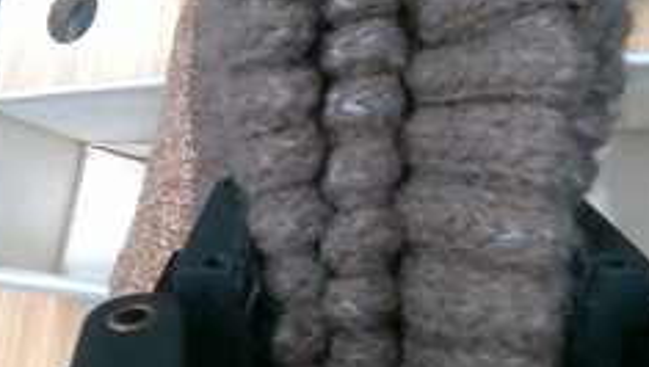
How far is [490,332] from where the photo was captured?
7.4 centimetres

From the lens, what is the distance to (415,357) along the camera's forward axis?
0.079 meters

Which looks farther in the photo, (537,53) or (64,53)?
(64,53)

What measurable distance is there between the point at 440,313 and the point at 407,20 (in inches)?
1.56

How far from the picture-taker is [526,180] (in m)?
0.075

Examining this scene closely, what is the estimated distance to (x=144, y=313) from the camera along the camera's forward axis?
2.88 inches

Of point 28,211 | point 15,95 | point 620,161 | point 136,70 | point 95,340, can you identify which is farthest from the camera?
point 136,70

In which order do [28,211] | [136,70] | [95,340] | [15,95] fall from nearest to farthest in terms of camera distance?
[95,340] → [15,95] → [28,211] → [136,70]

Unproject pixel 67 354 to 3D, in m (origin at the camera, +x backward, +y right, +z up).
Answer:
(-0.396, -0.170, -0.114)

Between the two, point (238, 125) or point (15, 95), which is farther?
point (15, 95)

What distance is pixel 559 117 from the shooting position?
76 millimetres

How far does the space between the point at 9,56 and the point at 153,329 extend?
488 millimetres

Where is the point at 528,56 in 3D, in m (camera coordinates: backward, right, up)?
(-0.075, 0.026, 0.016)

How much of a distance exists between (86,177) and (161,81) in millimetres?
155

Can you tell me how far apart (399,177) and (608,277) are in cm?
2.9

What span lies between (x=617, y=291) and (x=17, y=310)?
43.3 cm

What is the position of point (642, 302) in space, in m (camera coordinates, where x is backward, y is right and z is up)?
(-0.076, 0.040, -0.015)

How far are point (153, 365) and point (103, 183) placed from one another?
1.176 ft

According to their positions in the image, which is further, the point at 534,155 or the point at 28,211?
the point at 28,211

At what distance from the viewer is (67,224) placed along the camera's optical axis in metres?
0.402

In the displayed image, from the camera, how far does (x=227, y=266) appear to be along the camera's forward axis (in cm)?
7.8

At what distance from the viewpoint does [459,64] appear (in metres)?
0.079

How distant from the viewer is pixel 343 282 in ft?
0.267
